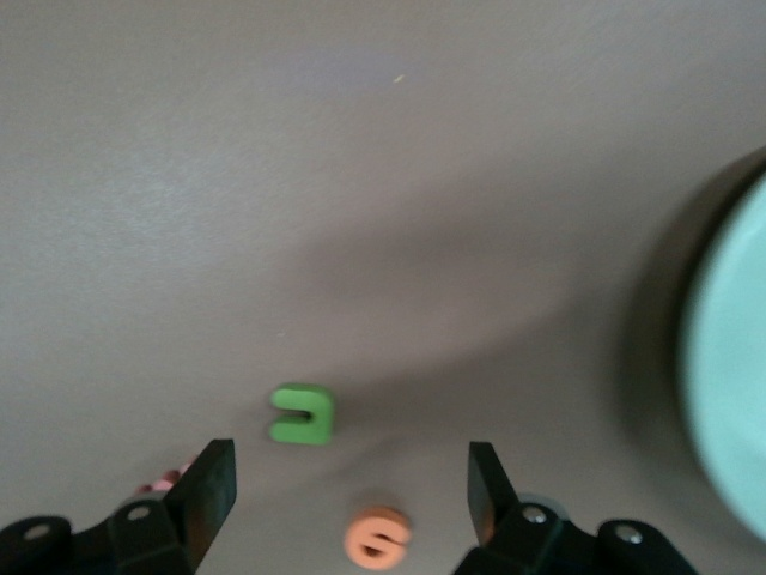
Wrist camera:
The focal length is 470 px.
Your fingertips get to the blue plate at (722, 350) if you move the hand 0.15 metres right, 0.03 metres up and 0.03 metres forward.
